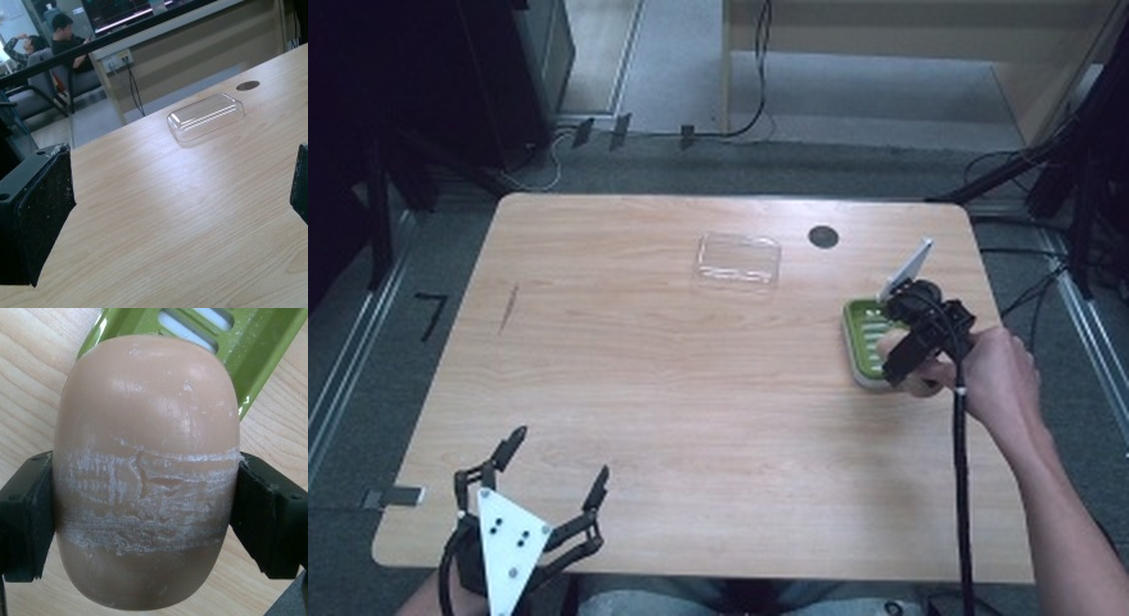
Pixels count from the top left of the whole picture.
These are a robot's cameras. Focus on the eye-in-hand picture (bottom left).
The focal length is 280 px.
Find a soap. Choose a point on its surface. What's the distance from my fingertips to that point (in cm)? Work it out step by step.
Where the fingertips would meet: at (147, 477), depth ~ 11.2 cm
Soap: at (145, 469), depth ~ 7.0 cm
Forward = object depth - fingertip depth = 7.0 - 11.2 = -4.2 cm
Right of the fingertips ~ -0.4 cm
Down from the fingertips ~ -0.5 cm
Straight-line distance = sqrt(forward**2 + right**2 + down**2) = sqrt((-4.2)**2 + (-0.4)**2 + (-0.5)**2) = 4.2 cm
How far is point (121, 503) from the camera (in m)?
0.073
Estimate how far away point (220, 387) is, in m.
0.073
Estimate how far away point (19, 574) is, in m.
0.070
